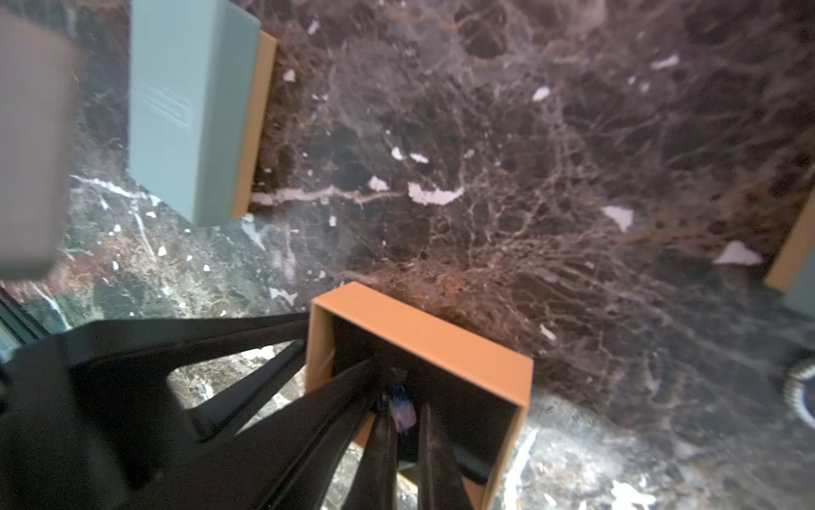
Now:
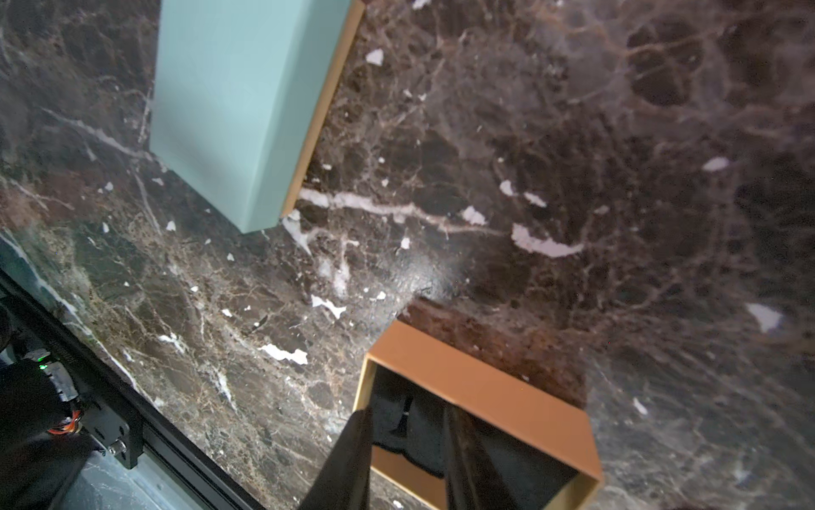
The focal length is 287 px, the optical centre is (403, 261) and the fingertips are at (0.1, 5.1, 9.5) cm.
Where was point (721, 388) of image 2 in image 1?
[608, 295]
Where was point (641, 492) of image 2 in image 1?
[574, 428]
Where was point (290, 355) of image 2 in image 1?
[260, 351]
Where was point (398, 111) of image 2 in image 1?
[311, 112]
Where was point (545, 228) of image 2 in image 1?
[432, 181]
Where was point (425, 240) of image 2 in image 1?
[346, 215]
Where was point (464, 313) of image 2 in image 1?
[387, 275]
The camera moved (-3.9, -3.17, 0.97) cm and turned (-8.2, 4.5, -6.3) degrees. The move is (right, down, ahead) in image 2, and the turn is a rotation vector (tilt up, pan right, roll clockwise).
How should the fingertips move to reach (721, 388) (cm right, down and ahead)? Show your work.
Same point in image 1: (608, 295)
Lens distortion: small
With the camera's turn undone = (608, 295) rotated by (8.2, -4.5, 6.3) degrees = (571, 273)
Parallax in x = 571 - 721 = -150 px
Pixels from centre = 571 - 403 = 168 px
Depth = (focal length * move right - pixels from centre * move ahead) / parallax = (287 * (-3.9) - 168 * 0.97) / (-150) = (-1119.3 - 162.96) / (-150) = -1282.26 / (-150) = 8.5 cm
Right of the camera ≈ 9.5 cm
Down from the camera ≈ 3.5 cm
From the fingertips = (right, down, depth) - fingertips = (9.5, 3.5, 8.5) - (0.1, 5.1, 9.5) = (9.4, -1.6, -1.0) cm
Between the fingers? no
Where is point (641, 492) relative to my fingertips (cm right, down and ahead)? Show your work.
Same point in image 1: (574, 428)
Lens distortion: small
With the camera's turn undone = (574, 428) rotated by (8.2, -4.5, 6.3) degrees = (519, 386)
Parallax in x = 519 - 641 = -122 px
Pixels from centre = 519 - 403 = 116 px
Depth = (focal length * move right - pixels from centre * move ahead) / parallax = (287 * (-3.9) - 116 * 0.97) / (-122) = (-1119.3 - 112.52) / (-122) = -1231.82 / (-122) = 10.1 cm
Right of the camera ≈ 8.5 cm
Down from the camera ≈ 7.6 cm
From the fingertips = (right, down, depth) - fingertips = (8.5, 7.6, 10.1) - (0.1, 5.1, 9.5) = (8.4, 2.5, 0.6) cm
Between the fingers? no
